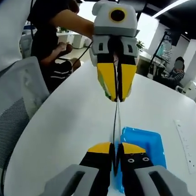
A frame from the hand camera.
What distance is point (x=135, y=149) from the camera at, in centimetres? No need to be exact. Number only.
8
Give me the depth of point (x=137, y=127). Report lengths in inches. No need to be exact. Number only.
12
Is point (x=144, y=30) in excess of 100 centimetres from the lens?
Yep
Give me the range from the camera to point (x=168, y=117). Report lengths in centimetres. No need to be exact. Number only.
37
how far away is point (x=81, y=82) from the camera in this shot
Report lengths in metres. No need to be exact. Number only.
0.45
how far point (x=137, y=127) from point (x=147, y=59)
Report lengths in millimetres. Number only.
2037
